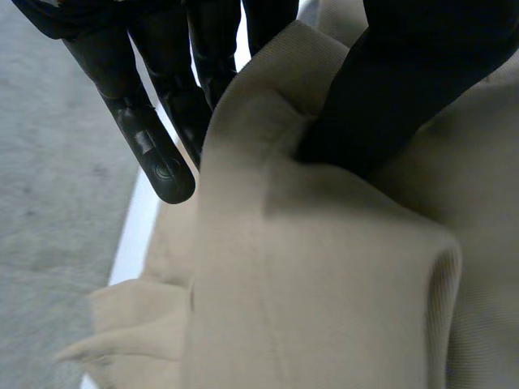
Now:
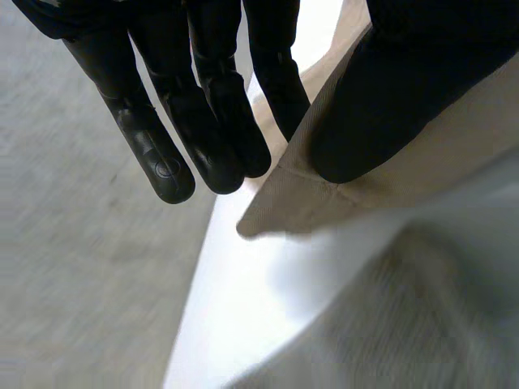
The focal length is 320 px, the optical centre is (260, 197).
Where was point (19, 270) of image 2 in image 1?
out of view
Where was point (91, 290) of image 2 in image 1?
[11, 296]
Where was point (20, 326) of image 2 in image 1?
out of view
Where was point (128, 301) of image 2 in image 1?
[49, 302]
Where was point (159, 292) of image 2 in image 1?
[78, 291]
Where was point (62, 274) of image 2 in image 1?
out of view
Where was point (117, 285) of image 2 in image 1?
[38, 289]
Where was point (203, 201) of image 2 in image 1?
[118, 207]
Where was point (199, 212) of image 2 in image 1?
[115, 218]
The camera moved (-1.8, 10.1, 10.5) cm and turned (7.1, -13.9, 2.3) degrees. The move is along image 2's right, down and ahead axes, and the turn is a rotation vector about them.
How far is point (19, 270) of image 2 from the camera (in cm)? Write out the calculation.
In image 1: out of view, so can't triangulate
Estimated depth ≈ 40.3 cm
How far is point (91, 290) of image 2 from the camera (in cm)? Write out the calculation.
In image 1: (11, 296)
Lens distortion: small
Corrected for the turn = (11, 296) rotated by (-7.1, 13.9, -2.3) degrees = (114, 332)
Parallax in y = 332 - 290 = 42 px
Pixels from centre = 332 - 197 = 135 px
Depth = (focal length × move down - pixels from centre × move ahead) / parallax = (320 × 10.1 - 135 × 10.5) / 42 = (3232 - 1417.5) / 42 = 1814.5 / 42 = 43.2 cm
